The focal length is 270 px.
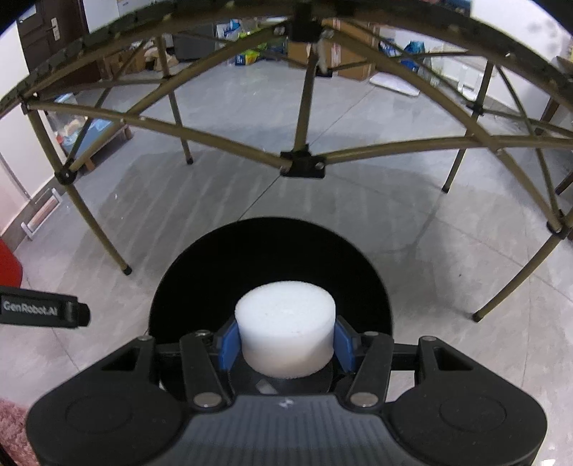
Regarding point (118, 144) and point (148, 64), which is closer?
point (118, 144)

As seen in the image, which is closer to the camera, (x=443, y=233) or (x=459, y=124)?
(x=443, y=233)

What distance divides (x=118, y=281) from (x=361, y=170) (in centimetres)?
72.9

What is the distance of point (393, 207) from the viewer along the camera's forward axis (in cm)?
66.2

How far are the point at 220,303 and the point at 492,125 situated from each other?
5.696ft

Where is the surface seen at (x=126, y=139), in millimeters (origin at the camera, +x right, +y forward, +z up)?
(-718, 939, 532)

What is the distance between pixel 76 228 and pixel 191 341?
2.822 ft

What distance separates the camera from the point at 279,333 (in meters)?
0.113

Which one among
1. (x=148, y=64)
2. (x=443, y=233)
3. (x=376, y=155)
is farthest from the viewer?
(x=148, y=64)

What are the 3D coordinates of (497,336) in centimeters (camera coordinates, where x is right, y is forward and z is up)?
(47.8, 44.7, -17.7)

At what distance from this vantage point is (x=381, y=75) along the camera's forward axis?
1309 millimetres

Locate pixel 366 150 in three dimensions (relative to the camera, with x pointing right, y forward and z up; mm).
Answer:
(79, 248, 110)

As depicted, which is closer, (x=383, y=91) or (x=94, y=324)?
(x=94, y=324)

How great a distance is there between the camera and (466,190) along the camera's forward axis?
0.718 metres

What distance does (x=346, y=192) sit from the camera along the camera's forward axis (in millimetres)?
691

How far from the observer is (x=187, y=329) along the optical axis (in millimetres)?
274

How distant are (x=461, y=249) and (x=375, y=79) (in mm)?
1242

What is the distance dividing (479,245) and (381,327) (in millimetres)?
582

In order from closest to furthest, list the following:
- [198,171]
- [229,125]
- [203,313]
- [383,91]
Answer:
[203,313], [198,171], [229,125], [383,91]

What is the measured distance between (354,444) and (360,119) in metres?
1.134

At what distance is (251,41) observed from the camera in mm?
167

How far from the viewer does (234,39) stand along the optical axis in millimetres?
1373

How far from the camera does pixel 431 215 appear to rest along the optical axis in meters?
0.649
